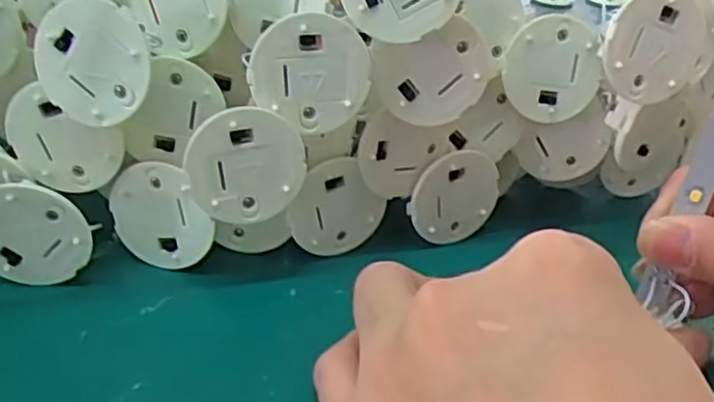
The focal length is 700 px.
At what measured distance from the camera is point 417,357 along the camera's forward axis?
16.2 cm

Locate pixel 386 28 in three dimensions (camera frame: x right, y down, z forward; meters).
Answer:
(0.009, -0.055, 0.225)

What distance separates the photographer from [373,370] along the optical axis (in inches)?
6.79

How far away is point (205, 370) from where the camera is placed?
0.21m

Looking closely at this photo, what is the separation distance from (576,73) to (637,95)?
0.03m

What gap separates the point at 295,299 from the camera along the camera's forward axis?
0.801ft

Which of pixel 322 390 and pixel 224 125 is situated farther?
pixel 224 125

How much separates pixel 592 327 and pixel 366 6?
0.409 feet

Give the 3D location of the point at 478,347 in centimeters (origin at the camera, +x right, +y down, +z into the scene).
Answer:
(2.7, 3.2, 15.4)

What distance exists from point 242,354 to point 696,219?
145 millimetres

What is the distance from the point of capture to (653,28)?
234 millimetres

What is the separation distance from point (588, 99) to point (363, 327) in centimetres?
13.6

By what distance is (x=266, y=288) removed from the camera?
247 millimetres

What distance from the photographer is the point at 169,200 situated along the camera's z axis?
0.24m

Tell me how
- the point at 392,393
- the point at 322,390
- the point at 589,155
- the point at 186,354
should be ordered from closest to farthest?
the point at 392,393
the point at 322,390
the point at 186,354
the point at 589,155

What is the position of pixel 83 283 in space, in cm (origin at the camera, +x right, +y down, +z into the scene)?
(-9.5, 2.8, 24.2)

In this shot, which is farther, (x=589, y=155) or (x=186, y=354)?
(x=589, y=155)

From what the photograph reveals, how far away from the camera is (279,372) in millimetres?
215

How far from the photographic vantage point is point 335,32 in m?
0.22

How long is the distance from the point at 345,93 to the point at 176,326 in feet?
0.31

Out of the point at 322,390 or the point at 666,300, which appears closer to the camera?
the point at 322,390

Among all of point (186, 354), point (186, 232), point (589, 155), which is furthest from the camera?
point (589, 155)

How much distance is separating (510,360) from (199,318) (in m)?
0.12
